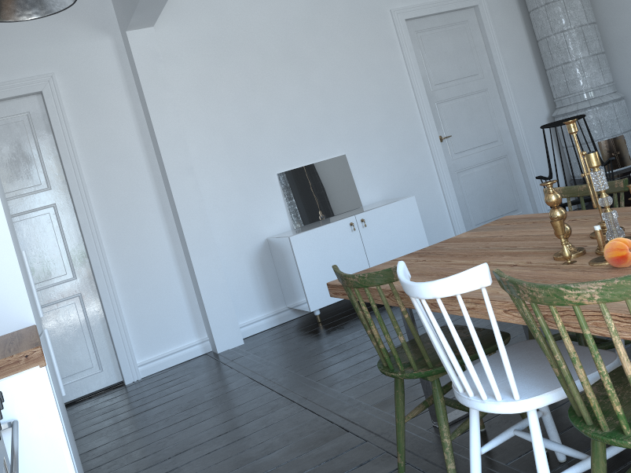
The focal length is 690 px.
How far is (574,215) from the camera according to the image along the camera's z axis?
285 cm

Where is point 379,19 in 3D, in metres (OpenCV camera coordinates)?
(0.61, -2.09, 6.48)

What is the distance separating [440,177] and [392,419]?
12.4ft

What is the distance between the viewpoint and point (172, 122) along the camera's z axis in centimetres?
550

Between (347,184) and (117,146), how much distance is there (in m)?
2.04

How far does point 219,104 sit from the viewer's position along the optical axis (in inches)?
230

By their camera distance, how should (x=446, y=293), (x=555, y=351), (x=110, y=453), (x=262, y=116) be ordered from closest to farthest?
1. (x=555, y=351)
2. (x=446, y=293)
3. (x=110, y=453)
4. (x=262, y=116)

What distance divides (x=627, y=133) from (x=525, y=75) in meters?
1.18

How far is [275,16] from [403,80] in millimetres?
1395

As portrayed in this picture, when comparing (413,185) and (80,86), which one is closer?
(80,86)

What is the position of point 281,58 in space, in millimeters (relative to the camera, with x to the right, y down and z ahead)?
(-305, -1592, 6081)

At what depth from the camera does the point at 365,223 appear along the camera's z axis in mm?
5746

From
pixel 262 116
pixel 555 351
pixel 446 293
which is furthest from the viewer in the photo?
pixel 262 116

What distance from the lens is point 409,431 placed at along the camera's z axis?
10.1 ft

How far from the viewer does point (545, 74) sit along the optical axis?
726 centimetres

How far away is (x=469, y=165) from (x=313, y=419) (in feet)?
13.1

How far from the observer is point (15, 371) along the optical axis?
2439 millimetres

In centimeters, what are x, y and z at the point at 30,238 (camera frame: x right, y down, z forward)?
(-216, 1, 533)

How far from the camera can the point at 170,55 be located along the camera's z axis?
569 cm

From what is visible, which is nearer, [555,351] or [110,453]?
[555,351]

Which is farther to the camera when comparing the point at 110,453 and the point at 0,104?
the point at 0,104

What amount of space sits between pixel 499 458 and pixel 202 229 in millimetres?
3459

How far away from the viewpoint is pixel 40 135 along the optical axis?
5.35 metres
